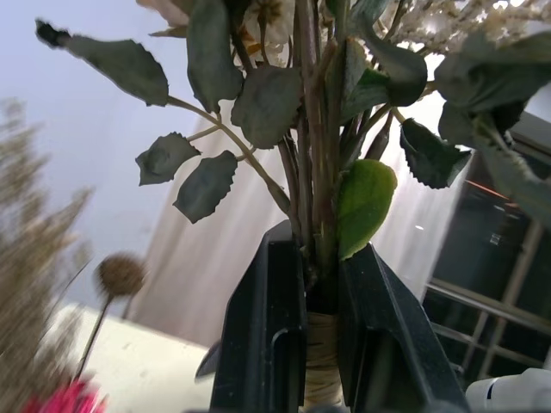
How far into the scene is the spot at (374, 212), counting from the camera? Answer in mm. Just the number. 73
How far is the spot at (304, 36) from me, looking through this camera? Answer in mm. Just the number. 72
Camera distance of the spot at (504, 51)? Answer in mm. Just the number. 71
Distance of the spot at (318, 147) from the lens? Answer in mm. Just the number. 72
